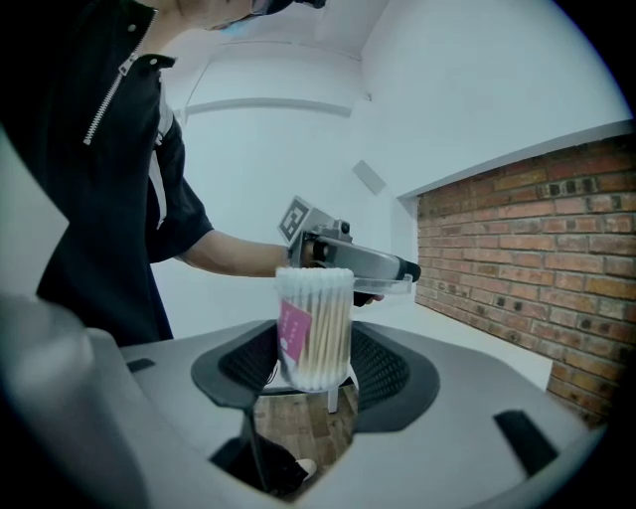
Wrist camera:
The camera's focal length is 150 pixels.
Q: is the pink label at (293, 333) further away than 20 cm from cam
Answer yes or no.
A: no
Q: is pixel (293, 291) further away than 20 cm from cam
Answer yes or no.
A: no
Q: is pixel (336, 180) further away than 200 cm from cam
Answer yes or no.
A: no
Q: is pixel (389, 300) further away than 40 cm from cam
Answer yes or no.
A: yes
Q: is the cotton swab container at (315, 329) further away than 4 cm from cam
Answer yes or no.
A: yes
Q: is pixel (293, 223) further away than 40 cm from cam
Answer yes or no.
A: no
